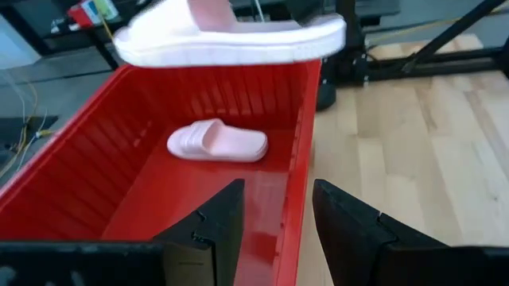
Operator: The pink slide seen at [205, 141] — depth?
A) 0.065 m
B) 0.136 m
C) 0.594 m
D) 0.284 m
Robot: C) 0.594 m
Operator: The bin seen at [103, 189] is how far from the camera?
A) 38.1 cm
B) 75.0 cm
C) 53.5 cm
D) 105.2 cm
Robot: C) 53.5 cm
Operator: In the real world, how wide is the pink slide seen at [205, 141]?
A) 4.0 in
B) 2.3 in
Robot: A) 4.0 in
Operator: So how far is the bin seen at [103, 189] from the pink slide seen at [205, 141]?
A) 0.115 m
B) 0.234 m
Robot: B) 0.234 m
